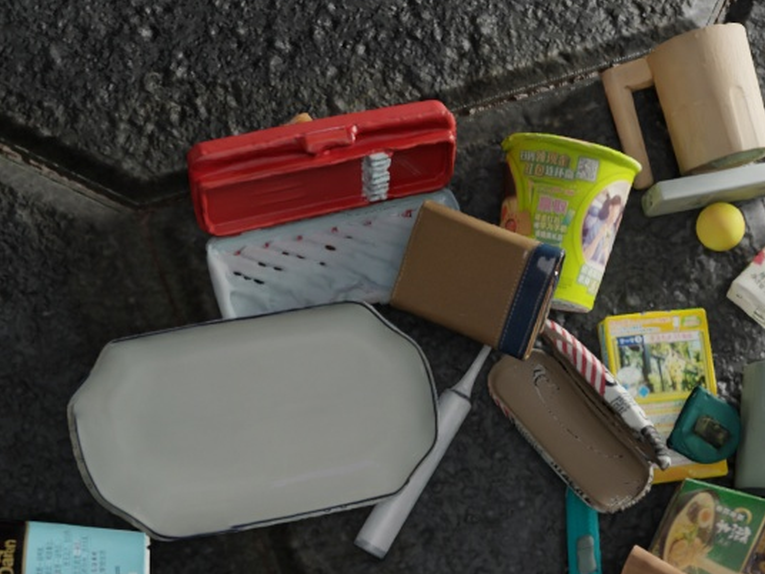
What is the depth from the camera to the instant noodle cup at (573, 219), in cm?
103.2
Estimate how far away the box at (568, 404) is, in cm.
101.9
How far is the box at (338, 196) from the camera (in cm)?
98.9
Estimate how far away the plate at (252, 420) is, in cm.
97.6
